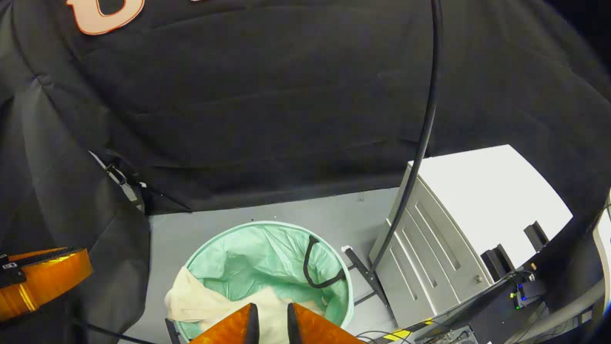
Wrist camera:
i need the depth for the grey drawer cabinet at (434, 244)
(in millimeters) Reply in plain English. The grey drawer cabinet at (434, 244) appears at a camera distance of 494 mm.
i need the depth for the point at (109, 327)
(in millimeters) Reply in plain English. The point at (109, 327) appears at a camera distance of 491 mm.
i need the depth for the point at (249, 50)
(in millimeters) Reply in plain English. The point at (249, 50) appears at a camera distance of 647 mm.
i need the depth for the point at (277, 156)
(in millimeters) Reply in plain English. The point at (277, 156) appears at a camera distance of 928 mm.
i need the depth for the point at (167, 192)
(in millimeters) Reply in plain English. The point at (167, 192) appears at a camera distance of 953 mm.
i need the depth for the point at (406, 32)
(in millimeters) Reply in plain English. The point at (406, 32) appears at a camera distance of 666 mm.
